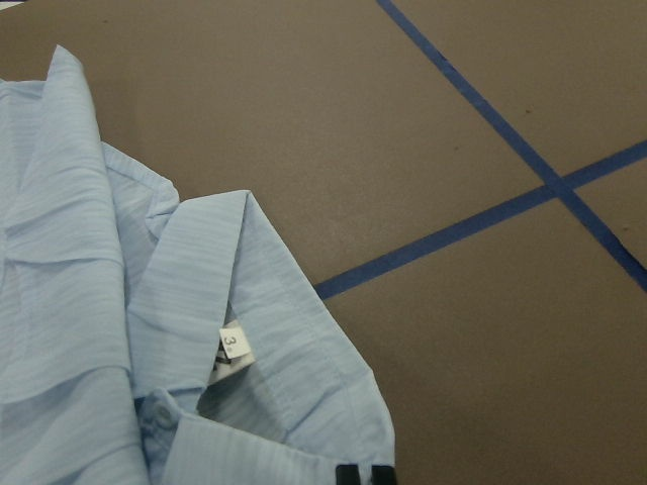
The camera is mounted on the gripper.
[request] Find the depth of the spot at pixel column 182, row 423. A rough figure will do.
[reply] about 19 cm
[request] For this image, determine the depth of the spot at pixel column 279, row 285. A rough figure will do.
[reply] about 23 cm
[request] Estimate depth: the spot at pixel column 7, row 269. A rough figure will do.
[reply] about 26 cm
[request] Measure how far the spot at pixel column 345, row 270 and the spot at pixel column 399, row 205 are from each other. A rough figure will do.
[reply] about 5 cm
